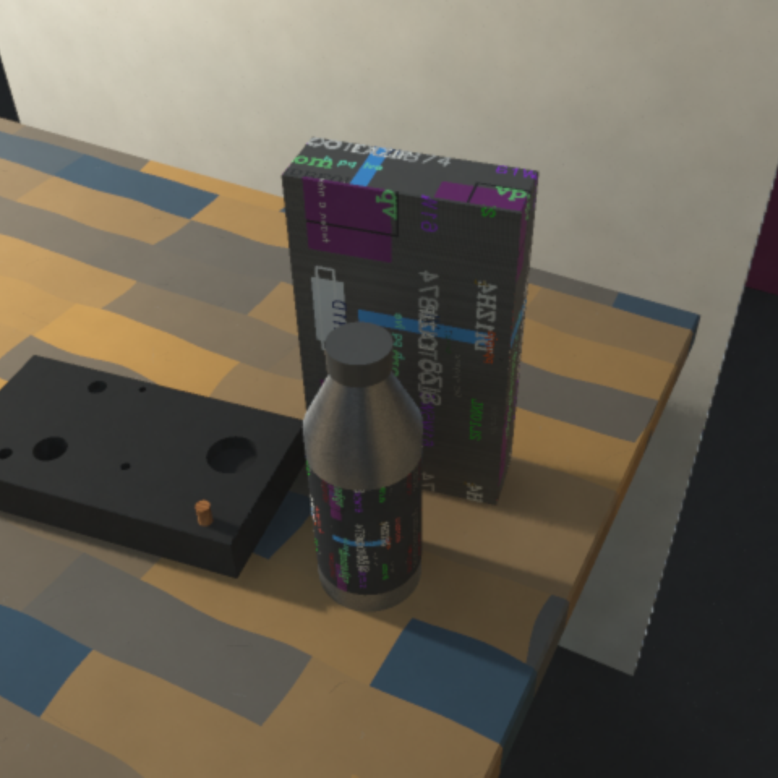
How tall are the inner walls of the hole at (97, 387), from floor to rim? 0.6 cm
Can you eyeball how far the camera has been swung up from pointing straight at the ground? 48 degrees
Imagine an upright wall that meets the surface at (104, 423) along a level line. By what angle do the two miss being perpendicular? 0 degrees
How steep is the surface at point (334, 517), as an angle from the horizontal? 90 degrees
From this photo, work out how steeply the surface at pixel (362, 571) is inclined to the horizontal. 90 degrees
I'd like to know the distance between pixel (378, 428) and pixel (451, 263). 9.0 cm
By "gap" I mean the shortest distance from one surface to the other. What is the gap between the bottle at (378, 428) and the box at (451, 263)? 3.6 cm
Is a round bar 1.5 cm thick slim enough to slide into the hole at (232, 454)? Yes
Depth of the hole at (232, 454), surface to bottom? 1.0 cm
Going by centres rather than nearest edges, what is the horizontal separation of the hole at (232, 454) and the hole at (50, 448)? 10.6 cm
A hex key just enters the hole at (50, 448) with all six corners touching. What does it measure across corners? 2.0 cm
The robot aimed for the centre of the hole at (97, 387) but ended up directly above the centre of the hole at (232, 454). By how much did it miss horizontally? 10.9 cm
